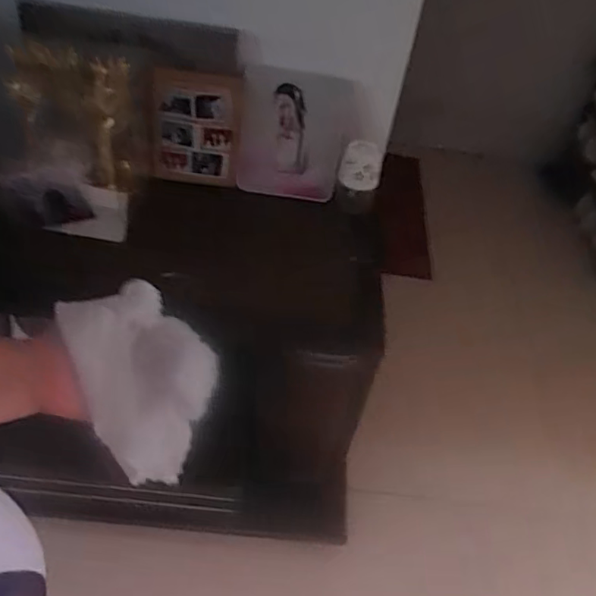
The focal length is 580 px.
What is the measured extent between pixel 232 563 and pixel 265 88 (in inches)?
39.46

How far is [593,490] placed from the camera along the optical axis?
1.457m

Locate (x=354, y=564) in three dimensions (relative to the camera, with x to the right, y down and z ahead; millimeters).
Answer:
(129, 609, 1332)

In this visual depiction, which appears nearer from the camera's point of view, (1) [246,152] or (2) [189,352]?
(2) [189,352]

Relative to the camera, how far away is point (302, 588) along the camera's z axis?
50.68 inches

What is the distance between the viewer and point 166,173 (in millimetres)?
1170

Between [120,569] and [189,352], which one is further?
[120,569]

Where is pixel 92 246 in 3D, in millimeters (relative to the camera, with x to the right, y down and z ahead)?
(-363, -90, 1027)

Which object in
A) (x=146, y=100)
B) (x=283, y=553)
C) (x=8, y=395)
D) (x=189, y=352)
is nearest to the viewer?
(x=8, y=395)

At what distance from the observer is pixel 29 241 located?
1.032 meters

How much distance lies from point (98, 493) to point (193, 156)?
2.289 feet

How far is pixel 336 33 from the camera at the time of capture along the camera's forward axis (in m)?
1.029

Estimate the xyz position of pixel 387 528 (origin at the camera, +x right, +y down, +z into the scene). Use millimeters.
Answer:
(214, 551, 1391)

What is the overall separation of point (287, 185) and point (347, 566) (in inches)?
33.93

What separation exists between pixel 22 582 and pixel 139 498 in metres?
0.937

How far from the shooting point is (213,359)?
57.6 centimetres

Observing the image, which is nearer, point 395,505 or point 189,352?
point 189,352

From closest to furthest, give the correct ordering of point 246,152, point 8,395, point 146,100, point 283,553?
point 8,395 → point 146,100 → point 246,152 → point 283,553

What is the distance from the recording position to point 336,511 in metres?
1.204

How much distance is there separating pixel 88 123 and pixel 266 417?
659 millimetres

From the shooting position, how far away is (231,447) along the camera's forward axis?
1.252 m

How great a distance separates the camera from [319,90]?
117.5cm

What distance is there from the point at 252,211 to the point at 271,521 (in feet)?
2.123
